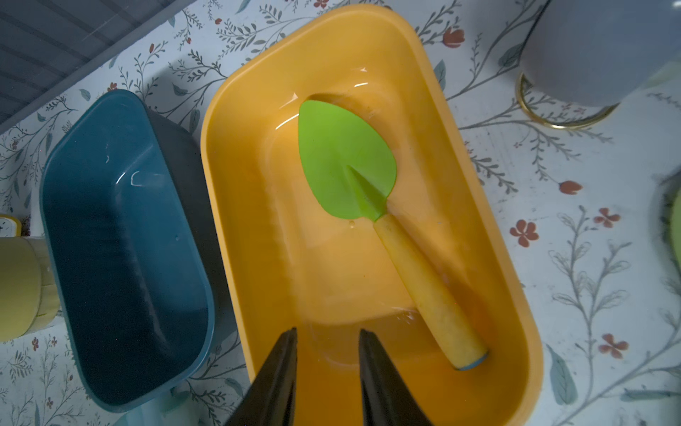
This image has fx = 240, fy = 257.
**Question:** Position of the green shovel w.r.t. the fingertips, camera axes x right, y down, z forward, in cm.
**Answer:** (1.3, -9.2, 10.2)

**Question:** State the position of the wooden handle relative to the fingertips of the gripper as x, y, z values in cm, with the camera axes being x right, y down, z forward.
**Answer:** (7.8, 2.6, 4.4)

